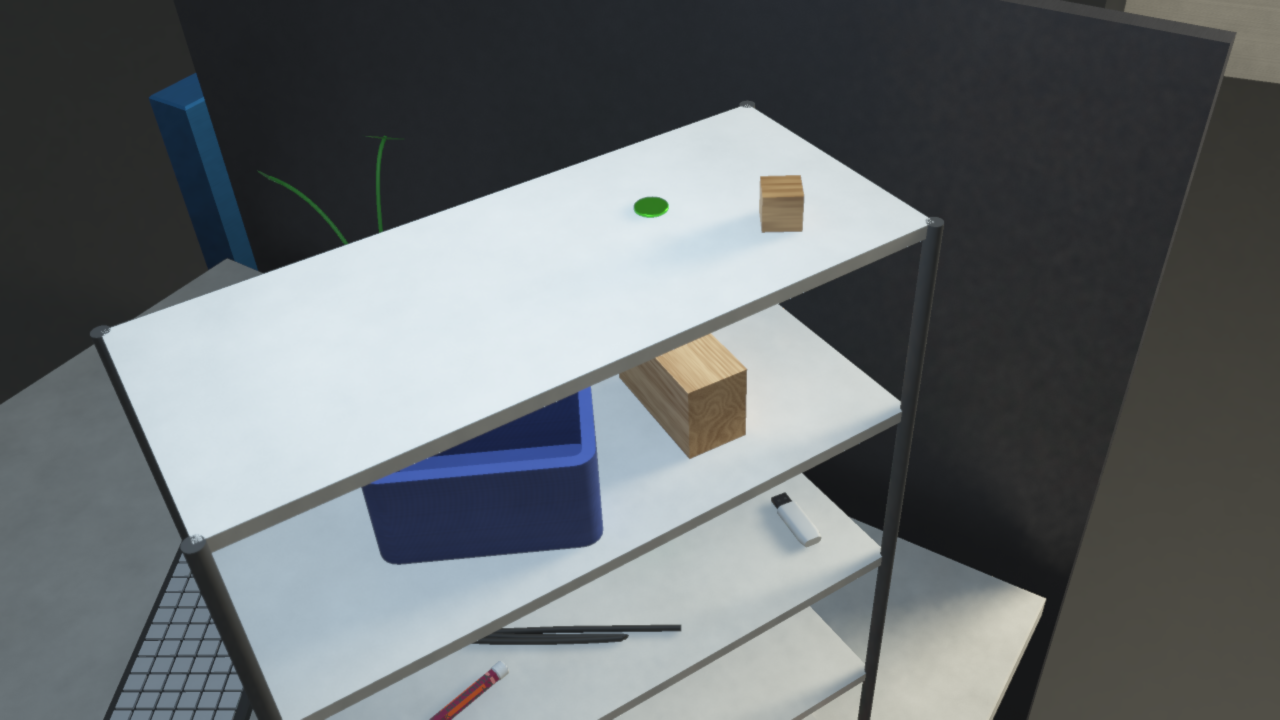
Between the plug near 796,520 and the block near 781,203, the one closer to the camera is the block.
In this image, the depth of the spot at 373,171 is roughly 4.6 feet.
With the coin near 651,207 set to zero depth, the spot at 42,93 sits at 9.7 feet.
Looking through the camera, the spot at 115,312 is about 8.8 feet away.
